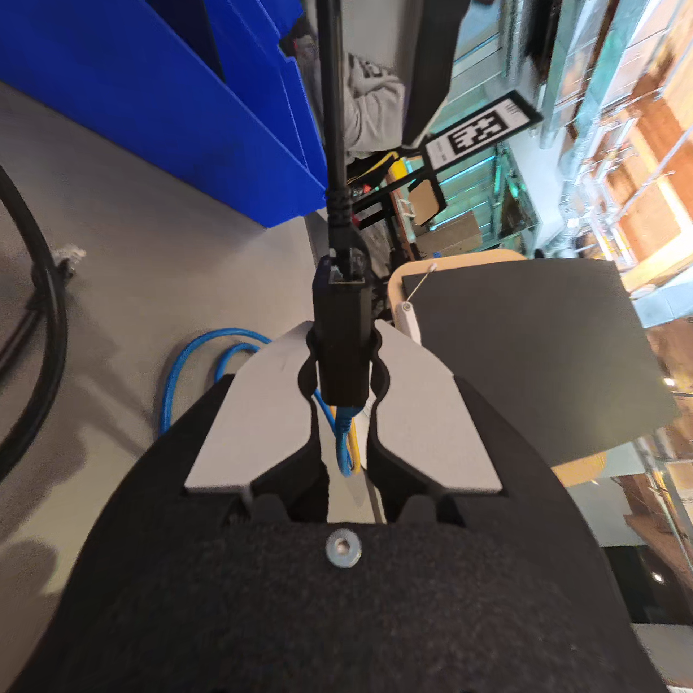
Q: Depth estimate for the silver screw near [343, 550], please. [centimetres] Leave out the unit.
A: 5.2
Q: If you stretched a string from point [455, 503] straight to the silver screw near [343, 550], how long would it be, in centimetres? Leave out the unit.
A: 2.5
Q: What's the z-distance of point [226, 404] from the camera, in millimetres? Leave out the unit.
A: 82
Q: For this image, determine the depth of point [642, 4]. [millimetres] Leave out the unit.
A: 2297
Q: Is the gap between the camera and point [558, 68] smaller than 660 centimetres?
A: Yes
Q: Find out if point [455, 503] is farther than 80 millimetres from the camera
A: No
